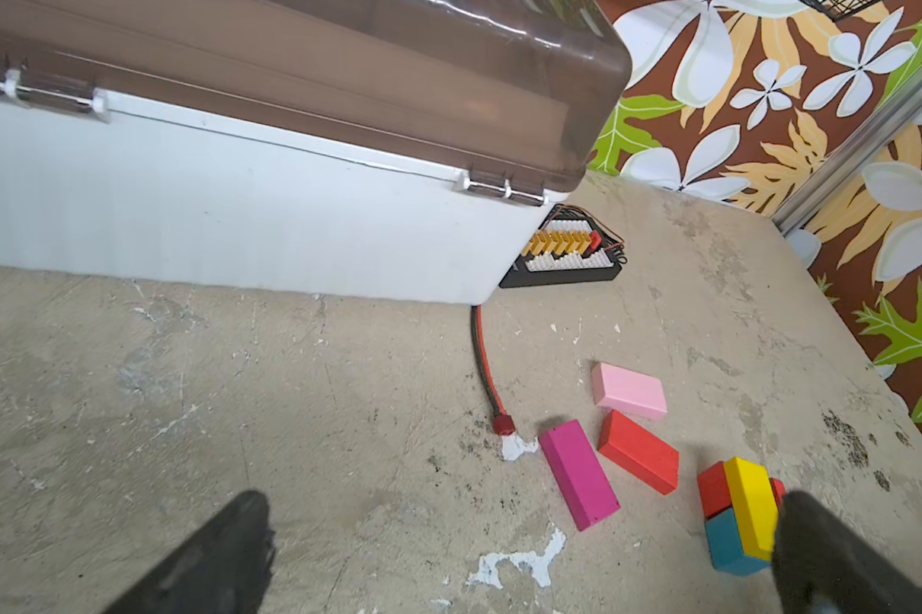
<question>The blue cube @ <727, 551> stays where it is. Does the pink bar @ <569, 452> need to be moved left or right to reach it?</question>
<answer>right</answer>
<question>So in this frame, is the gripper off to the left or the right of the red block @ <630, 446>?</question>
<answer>left</answer>
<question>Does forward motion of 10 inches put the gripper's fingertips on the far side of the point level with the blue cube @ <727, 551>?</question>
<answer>yes</answer>
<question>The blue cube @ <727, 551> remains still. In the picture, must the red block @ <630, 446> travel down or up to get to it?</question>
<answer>down</answer>
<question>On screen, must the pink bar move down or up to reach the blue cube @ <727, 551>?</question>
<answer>down</answer>
